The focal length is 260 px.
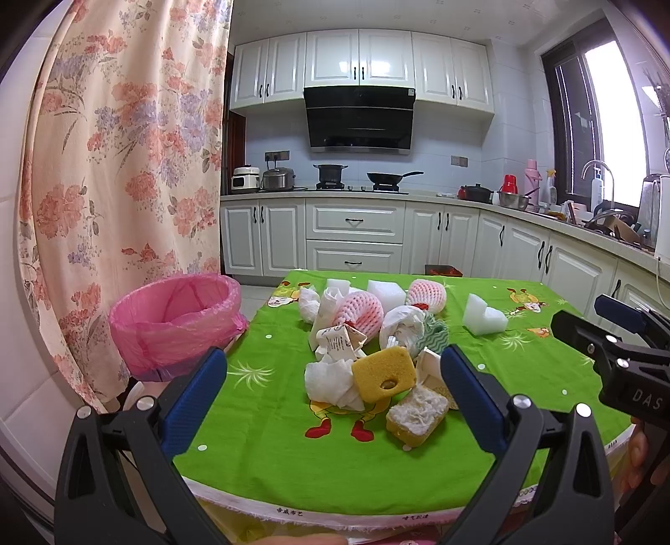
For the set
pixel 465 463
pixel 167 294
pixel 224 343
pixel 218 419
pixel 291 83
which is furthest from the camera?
pixel 291 83

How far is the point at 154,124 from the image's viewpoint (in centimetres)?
41.4

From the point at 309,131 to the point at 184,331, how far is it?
2.197 m

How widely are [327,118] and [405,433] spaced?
2260 millimetres

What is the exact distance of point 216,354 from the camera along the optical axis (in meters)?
0.099

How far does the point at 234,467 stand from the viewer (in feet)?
0.632

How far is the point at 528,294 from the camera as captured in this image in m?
0.560

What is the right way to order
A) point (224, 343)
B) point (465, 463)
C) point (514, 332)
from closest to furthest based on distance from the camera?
point (465, 463) → point (224, 343) → point (514, 332)

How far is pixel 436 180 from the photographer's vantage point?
2.156 meters

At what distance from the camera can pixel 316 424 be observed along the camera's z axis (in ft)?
0.840

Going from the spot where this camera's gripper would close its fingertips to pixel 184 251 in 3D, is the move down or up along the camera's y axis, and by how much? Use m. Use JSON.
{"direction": "up", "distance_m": 0.105}

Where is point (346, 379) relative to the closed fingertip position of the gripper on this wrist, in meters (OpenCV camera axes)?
(0.014, 0.079, 0.140)

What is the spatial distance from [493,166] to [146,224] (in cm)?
236.7

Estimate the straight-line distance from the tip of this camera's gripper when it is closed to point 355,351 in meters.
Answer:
0.200

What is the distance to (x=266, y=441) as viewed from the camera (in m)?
0.230

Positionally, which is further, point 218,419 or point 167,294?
point 167,294

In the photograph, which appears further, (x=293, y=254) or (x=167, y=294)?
(x=293, y=254)

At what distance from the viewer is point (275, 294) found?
583 millimetres

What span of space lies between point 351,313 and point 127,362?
1.190 feet

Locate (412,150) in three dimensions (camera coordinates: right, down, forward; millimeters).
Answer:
(725, -1151, 2099)

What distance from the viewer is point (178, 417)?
0.211ft

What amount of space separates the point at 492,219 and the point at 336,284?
1.506 m

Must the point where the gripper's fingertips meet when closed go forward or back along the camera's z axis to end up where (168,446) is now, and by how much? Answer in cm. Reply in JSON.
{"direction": "back", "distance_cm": 7.6}

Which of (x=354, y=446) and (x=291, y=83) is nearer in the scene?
(x=354, y=446)

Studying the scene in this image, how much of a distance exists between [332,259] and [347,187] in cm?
63.4

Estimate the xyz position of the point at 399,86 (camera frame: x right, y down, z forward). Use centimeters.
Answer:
(53.3, -153.0, 162.6)

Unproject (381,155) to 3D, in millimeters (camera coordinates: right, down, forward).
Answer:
(435, -1104, 2156)
